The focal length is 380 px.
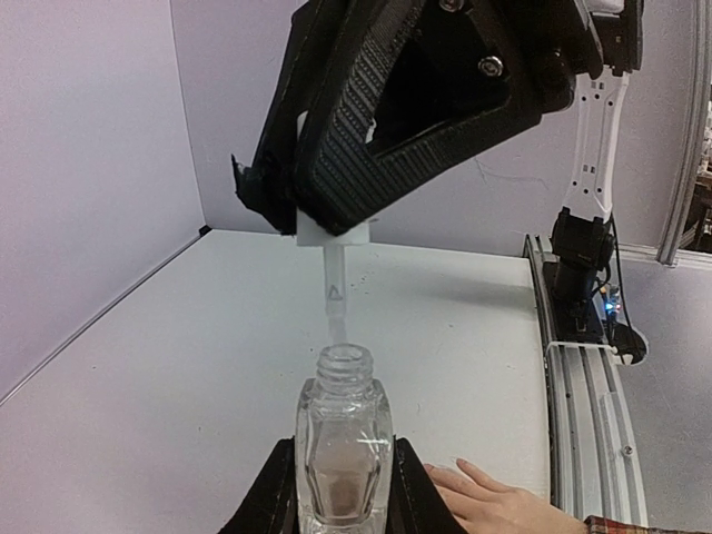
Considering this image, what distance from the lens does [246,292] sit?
626 mm

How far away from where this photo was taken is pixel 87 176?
57.1 cm

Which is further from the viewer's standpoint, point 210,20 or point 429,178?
point 210,20

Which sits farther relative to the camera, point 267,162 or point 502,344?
point 502,344

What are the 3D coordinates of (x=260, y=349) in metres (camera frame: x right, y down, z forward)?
(-0.116, 0.122, 0.497)

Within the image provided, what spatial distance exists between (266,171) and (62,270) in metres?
0.67

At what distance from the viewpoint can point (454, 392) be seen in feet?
1.34

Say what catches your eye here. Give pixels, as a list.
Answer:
- small glass bottle (344, 445)

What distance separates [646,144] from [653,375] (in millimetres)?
419

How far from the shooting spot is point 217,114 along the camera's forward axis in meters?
0.77

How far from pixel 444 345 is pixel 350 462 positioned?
1.416 feet

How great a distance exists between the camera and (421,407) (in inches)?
15.47

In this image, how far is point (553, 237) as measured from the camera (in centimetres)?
46.8

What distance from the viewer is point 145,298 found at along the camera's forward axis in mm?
625

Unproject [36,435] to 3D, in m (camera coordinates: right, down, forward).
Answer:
(-0.406, 0.230, 0.342)

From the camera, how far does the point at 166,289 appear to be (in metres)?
0.65

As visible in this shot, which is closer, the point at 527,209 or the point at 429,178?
the point at 429,178

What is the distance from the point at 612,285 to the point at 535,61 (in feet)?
1.81
